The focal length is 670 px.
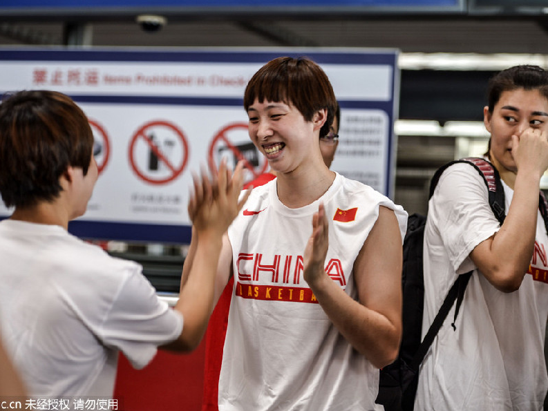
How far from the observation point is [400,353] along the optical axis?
2142 millimetres

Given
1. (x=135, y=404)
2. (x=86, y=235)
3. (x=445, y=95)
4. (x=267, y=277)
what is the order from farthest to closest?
(x=445, y=95)
(x=86, y=235)
(x=135, y=404)
(x=267, y=277)

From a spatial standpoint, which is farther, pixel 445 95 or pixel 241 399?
pixel 445 95

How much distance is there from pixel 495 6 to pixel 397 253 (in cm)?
302

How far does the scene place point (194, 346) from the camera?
1460mm

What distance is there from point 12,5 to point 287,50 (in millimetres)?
2119

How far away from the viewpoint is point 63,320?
1.30 meters

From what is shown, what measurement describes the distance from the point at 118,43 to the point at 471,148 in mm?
6884

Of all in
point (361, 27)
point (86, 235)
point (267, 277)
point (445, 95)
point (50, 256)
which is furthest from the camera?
point (361, 27)

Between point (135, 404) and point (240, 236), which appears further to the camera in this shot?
point (135, 404)

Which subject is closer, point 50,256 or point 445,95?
point 50,256

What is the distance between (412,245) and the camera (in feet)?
7.30

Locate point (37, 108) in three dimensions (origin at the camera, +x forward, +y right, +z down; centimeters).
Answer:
(137, -49, -20)

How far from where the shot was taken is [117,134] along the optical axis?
193 inches

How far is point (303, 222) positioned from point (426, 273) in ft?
1.88

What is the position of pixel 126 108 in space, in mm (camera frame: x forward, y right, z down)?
(4897, -1083, -717)

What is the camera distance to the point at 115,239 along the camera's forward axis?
4.88 metres

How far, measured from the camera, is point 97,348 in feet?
4.49

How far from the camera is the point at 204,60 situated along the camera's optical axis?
4751 millimetres

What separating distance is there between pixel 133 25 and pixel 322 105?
20.3 ft

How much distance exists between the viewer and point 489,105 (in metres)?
2.27

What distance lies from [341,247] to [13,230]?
79cm

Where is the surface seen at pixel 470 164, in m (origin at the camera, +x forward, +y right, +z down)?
(2.12, 0.62, -0.13)
